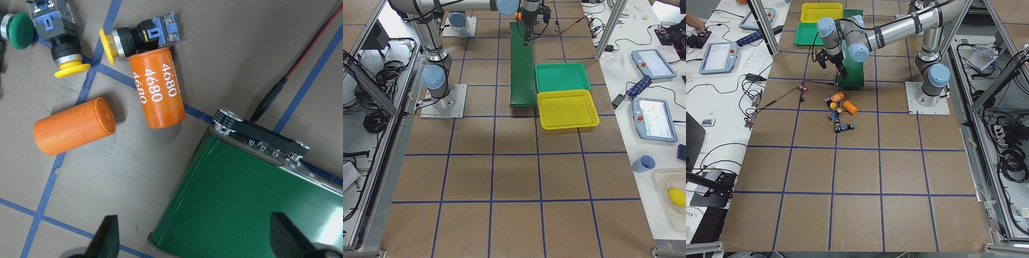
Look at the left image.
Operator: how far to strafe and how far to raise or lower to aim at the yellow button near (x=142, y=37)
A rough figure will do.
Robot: 44 mm left / 139 mm up
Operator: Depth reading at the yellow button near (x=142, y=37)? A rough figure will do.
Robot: 252 mm
